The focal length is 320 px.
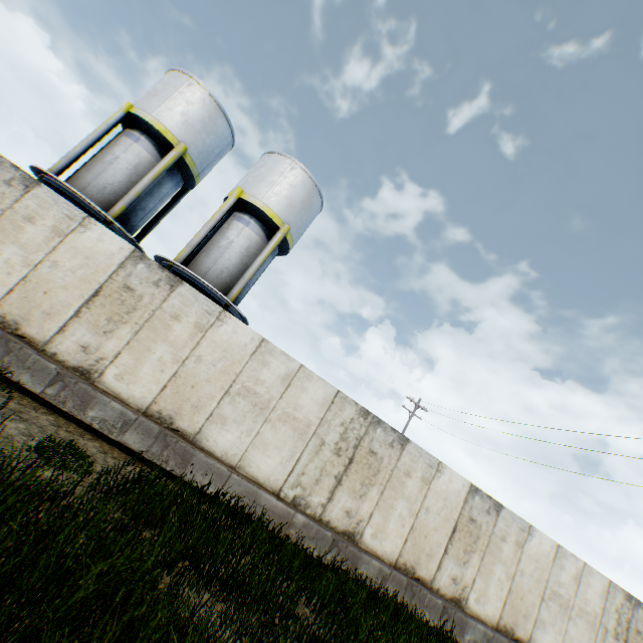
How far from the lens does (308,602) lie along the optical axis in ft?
18.5

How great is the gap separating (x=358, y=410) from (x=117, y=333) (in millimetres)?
6152

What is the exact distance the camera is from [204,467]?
7324 mm

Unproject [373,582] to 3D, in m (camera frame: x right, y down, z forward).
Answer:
(1.30, 6.53, 8.05)

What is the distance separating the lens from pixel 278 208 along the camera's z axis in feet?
49.4

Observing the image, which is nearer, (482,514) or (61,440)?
(61,440)

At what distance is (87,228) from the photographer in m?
7.39

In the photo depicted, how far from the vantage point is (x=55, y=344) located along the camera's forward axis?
6871 millimetres

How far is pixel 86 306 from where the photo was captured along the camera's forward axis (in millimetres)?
7148

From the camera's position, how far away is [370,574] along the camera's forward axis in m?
8.06

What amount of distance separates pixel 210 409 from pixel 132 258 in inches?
157

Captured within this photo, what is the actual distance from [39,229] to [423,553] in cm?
1224

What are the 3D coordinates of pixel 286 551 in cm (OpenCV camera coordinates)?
(-74, 491, 687)

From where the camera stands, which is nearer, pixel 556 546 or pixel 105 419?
pixel 105 419

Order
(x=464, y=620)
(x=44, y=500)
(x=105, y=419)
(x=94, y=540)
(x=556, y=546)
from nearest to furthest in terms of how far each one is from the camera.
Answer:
(x=94, y=540)
(x=44, y=500)
(x=105, y=419)
(x=464, y=620)
(x=556, y=546)

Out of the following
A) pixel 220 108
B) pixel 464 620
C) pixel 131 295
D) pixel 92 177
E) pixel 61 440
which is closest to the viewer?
pixel 61 440

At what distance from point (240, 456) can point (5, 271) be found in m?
6.44

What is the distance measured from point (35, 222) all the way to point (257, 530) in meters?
8.10

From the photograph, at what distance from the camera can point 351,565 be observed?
7957mm

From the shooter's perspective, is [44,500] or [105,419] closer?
[44,500]

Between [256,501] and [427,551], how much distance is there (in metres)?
4.91

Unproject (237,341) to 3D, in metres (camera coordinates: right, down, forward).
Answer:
(-2.09, 0.49, 8.00)

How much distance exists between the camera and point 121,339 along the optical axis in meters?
7.25
